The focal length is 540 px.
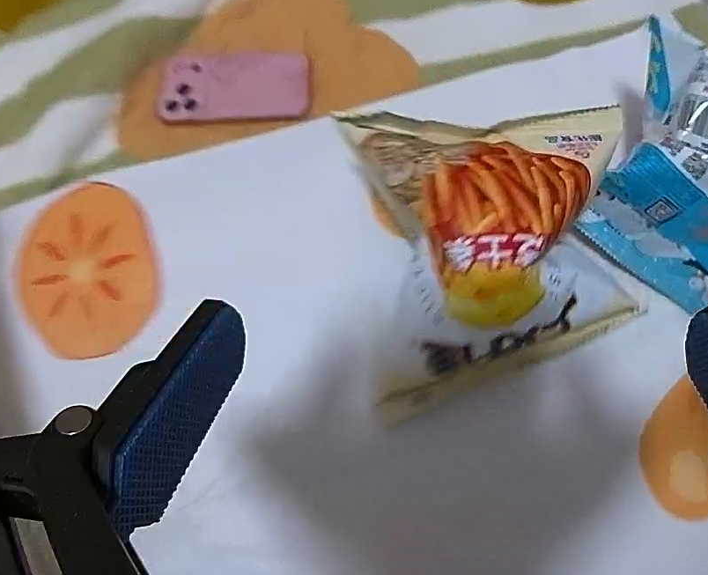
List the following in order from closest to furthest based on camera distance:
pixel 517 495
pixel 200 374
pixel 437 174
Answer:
pixel 200 374
pixel 437 174
pixel 517 495

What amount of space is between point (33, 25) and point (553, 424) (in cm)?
62.0

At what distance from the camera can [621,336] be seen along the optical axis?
23.7cm

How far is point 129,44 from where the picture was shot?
476mm

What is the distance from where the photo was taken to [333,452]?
22.5cm

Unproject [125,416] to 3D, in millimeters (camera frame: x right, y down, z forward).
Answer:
(-37, 22, 82)

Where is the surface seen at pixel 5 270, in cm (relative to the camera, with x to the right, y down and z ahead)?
(-18.2, 0.4, 24.0)

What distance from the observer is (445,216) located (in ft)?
0.59

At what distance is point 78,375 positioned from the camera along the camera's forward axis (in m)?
0.23

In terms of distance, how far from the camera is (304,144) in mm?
260

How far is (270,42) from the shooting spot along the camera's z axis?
48.6 centimetres

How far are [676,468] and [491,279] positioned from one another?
148 millimetres

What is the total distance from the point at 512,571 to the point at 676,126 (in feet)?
0.69

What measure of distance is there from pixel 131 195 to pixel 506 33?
16.18 inches

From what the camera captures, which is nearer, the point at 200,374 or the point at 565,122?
the point at 200,374

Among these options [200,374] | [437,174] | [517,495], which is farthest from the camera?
[517,495]

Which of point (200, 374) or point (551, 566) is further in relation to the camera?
point (551, 566)

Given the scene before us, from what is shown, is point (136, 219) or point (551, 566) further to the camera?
point (136, 219)

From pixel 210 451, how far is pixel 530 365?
5.73 inches

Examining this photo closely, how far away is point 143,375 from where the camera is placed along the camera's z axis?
9.1 centimetres

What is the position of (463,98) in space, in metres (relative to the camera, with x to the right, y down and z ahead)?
(0.059, -0.102, 0.277)

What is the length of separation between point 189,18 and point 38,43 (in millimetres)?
182

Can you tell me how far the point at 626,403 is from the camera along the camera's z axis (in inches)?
9.01
